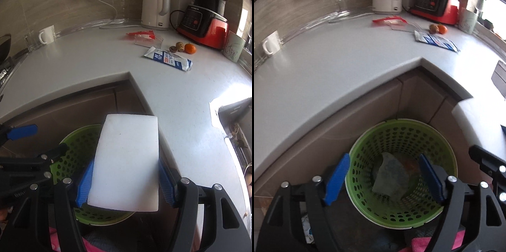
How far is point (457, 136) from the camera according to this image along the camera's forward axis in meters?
0.226

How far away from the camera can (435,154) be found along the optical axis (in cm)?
31.4

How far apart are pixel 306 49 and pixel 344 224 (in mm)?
951

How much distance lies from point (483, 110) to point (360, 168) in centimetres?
32.0

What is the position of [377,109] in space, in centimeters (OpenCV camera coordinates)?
(-0.5, -3.3, 23.7)

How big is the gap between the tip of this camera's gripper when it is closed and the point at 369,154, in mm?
237

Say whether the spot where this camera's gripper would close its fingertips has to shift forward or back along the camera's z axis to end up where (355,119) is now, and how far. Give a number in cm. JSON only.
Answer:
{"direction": "forward", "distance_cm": 8.1}

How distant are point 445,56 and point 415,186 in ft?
1.409

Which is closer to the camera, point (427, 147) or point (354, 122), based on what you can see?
point (354, 122)

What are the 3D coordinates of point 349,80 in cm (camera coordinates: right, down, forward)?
(-4.0, -6.0, 14.8)

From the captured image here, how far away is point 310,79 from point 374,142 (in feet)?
0.765

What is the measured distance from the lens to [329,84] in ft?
0.485

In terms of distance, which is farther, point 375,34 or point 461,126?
point 375,34

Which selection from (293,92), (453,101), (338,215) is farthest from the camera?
(338,215)

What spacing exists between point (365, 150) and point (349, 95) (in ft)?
0.654

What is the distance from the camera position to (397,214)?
0.256 m

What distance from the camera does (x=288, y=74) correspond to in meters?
0.174

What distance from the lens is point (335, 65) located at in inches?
6.62

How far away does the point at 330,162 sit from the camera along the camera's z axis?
263mm

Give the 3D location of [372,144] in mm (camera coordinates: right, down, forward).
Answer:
(-21, 51, 329)

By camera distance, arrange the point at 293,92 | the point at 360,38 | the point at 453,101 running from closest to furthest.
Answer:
the point at 293,92, the point at 453,101, the point at 360,38

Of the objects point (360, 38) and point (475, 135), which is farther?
point (360, 38)

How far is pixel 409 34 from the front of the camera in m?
0.231

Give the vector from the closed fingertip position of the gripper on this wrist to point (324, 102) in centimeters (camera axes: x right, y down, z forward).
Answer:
(-7.2, -6.4, 0.4)

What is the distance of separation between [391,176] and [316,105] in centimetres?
35.6

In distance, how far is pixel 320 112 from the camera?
0.130 m

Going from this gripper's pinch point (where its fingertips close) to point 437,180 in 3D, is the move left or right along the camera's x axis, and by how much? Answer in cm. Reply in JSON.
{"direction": "right", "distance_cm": 3.7}
